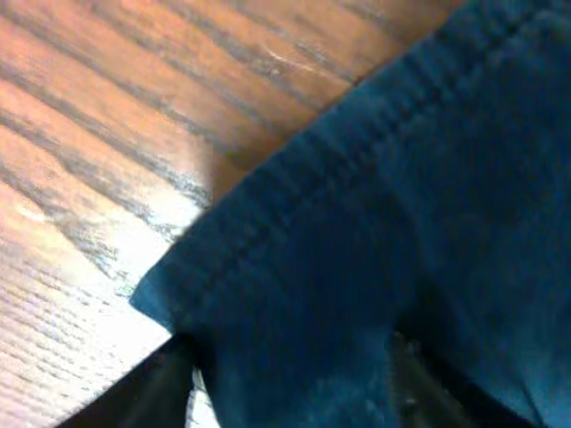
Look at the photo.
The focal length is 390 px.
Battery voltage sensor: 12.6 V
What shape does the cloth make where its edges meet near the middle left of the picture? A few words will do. A pointed corner
How far is the spot at (50, 172) from where the picture was taken? Give it in centimeters. 9.0 centimeters
From the viewpoint of this shot, is the navy hem @ (408, 202) under 18 centimeters away? (Y/N) Y
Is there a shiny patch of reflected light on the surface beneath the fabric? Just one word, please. Yes
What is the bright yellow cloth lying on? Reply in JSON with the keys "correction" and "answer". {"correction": "The cloth is dark blue, not bright yellow.", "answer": "a brown wood-grain surface"}
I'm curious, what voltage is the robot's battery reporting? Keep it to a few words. 12.6 V
Does the spot at (560, 316) or the spot at (102, 404) sit farther from the camera? the spot at (560, 316)
How far are the spot at (50, 172) and the spot at (115, 134) from each other? Give it in centimeters. 1.8 centimeters
